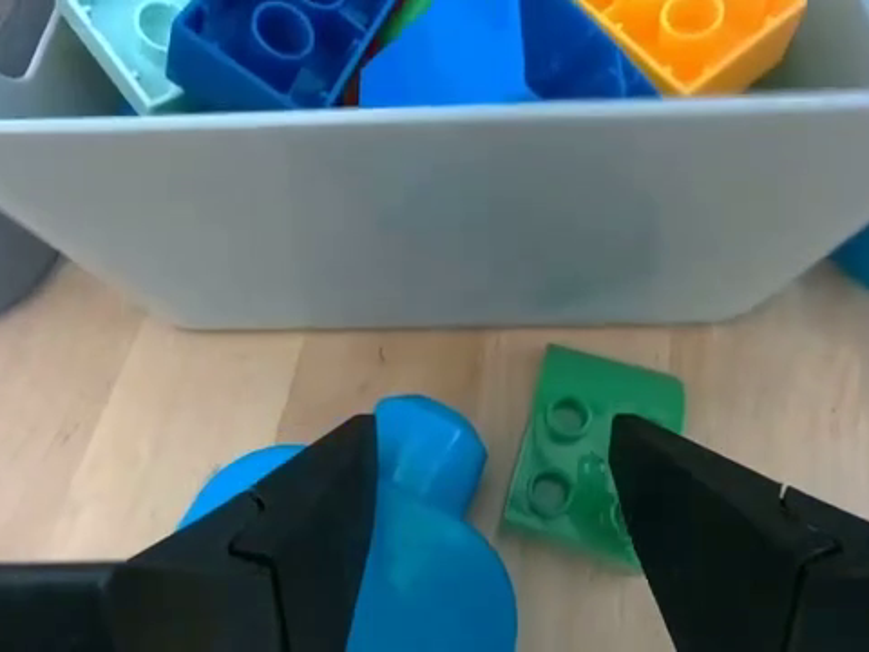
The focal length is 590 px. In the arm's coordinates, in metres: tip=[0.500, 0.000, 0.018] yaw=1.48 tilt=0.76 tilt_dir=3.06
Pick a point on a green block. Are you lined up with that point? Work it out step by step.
Green block: pixel (587, 460)
Going straight down, the gripper lands at: (484, 451)
Error right in the picture ≈ 0.020 m
Error up in the picture ≈ -0.003 m
Picture right, in the arm's axes = (cos(yaw), sin(yaw)) = (cos(1.48), sin(1.48)) = (0.091, 0.996)
Picture up, in the arm's axes = (-sin(yaw), cos(yaw)) = (-0.996, 0.091)
Move = error right × picture right + error up × picture up = 0.020 × (0.091, 0.996) + (-0.003) × (-0.996, 0.091) = (0.005, 0.020) m
Goal = tip + move = (0.500, 0.000) + (0.005, 0.020) = (0.505, 0.020) m
Length of the move = √(0.005² + 0.020²) = 0.021 m
Lined up (within 0.02 m)? 0.021 ≥ 0.02, so no
